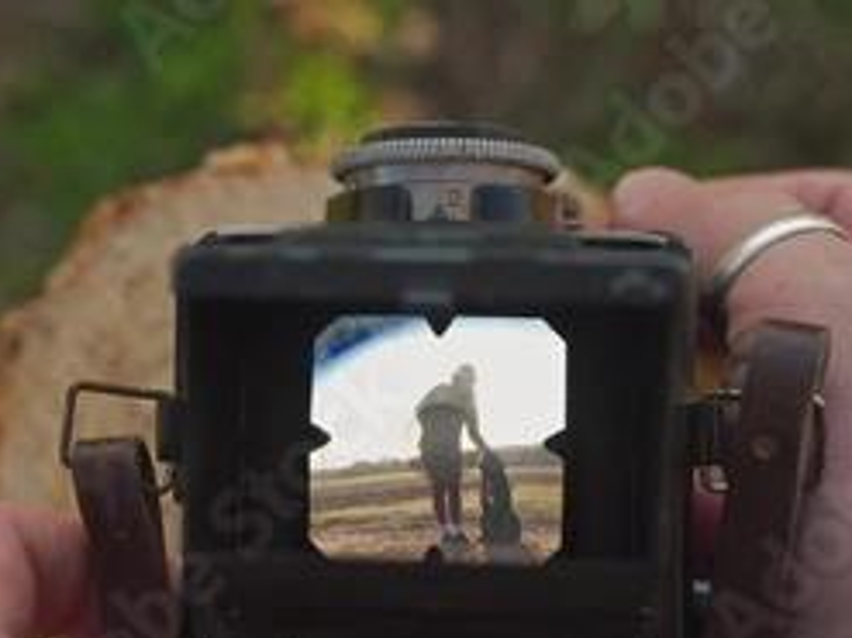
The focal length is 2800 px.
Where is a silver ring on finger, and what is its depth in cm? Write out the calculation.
Position in the image: (746, 256)
Opposite edges: (701, 308), (822, 215)
Apparent size = √((822 - 701)² + (308 - 215)²) = 153 px
Actual size ≈ 2.3 cm
Depth = focal length × actual size / apparent size = 2800 × 2.3 / 153 = 42.1 cm
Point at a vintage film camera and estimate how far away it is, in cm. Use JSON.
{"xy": [388, 484], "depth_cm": 34.9}
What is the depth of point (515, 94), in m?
0.614
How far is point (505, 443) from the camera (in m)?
0.349
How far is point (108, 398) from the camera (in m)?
0.472
